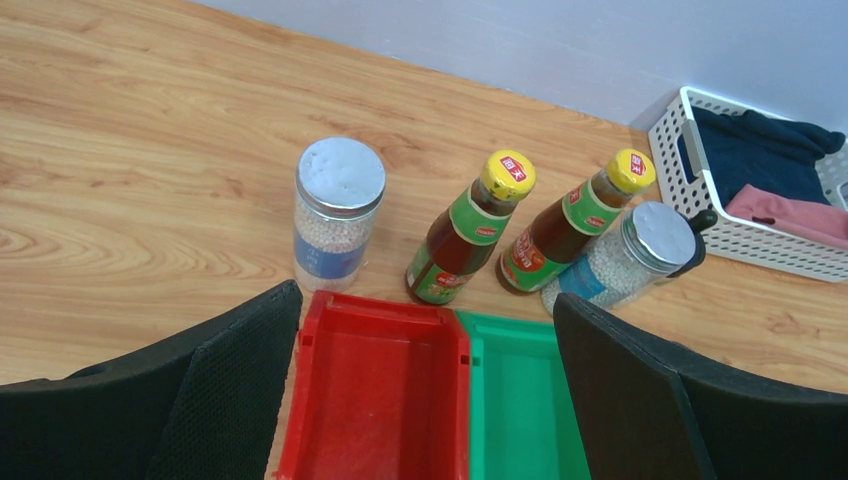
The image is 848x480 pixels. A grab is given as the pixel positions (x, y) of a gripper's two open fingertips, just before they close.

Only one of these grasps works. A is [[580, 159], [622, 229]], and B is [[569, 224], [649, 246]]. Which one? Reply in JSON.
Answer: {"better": "A", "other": "misses"}

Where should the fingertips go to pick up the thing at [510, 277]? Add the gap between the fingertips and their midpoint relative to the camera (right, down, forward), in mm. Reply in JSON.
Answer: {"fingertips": [[578, 169], [631, 222]], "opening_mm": 54, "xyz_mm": [127, -36, 316]}

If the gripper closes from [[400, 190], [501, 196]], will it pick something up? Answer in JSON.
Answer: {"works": false, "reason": "finger_hits_object"}

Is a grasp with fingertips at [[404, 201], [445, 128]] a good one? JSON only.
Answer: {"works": false, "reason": "misses"}

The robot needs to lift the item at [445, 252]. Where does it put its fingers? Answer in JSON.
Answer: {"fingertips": [[454, 179], [522, 227]]}

